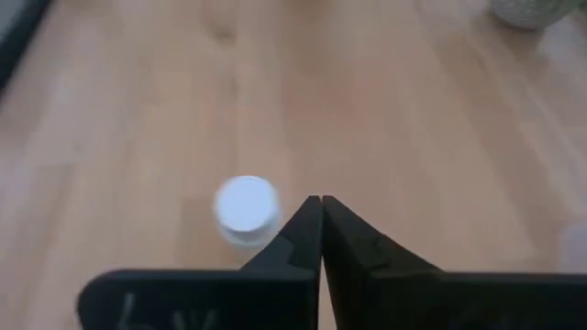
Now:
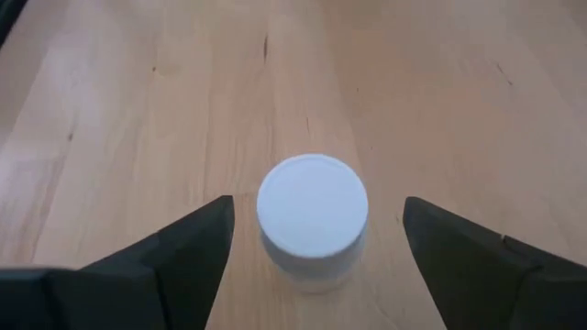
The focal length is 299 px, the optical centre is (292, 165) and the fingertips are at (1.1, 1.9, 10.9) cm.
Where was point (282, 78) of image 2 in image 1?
[244, 111]
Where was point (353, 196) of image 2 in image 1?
[264, 202]
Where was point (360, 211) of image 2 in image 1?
[268, 209]
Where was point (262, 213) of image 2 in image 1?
[219, 207]
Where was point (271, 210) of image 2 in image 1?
[226, 207]
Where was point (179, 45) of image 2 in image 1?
[165, 80]
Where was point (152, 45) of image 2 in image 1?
[143, 79]
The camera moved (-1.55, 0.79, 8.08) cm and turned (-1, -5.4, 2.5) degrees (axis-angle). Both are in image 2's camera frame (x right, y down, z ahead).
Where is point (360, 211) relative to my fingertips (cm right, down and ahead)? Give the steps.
In image 1: (268, 209)
Lens distortion: small
With the camera's turn undone = (268, 209) rotated by (1, 5.4, -2.5) degrees = (298, 204)
Shift in x = 298 - 360 = -62 px
Pixels from centre = 298 - 292 = 6 px
Depth = (focal length * move right - pixels from centre * move ahead) / shift = (299 * (-1.55) - 6 * 8.08) / (-62) = (-463.45 - 48.48) / (-62) = -511.93 / (-62) = 8.3 cm
Right of the camera = (x - centre x) * depth / focal length = (360 - 292) * 8.3 / 299 = 1.9 cm
Down from the camera = (y - centre y) * depth / focal length = (211 - 165) * 8.3 / 299 = 1.3 cm
Offset = (right, down, depth) - fingertips = (1.9, 1.3, 8.3) - (1.1, 1.9, 10.9) = (0.8, -0.6, -2.6) cm
If I closed now, would that point be between the fingertips? maybe
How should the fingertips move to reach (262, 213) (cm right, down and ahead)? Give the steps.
In image 1: (219, 207)
Lens distortion: small
With the camera's turn undone = (219, 207) rotated by (1, 5.4, -2.5) degrees = (250, 203)
Shift in x = 250 - 262 = -12 px
Pixels from centre = 250 - 292 = -42 px
Depth = (focal length * move right - pixels from centre * move ahead) / shift = (299 * (-1.55) - (-42) * 8.08) / (-12) = (-463.45 - (-339.36)) / (-12) = -124.09 / (-12) = 10.3 cm
Right of the camera = (x - centre x) * depth / focal length = (262 - 292) * 10.3 / 299 = -1.0 cm
Down from the camera = (y - centre y) * depth / focal length = (213 - 165) * 10.3 / 299 = 1.7 cm
Offset = (right, down, depth) - fingertips = (-1.0, 1.7, 10.3) - (1.1, 1.9, 10.9) = (-2.1, -0.2, -0.6) cm
If I closed now, would that point be between the fingertips? maybe
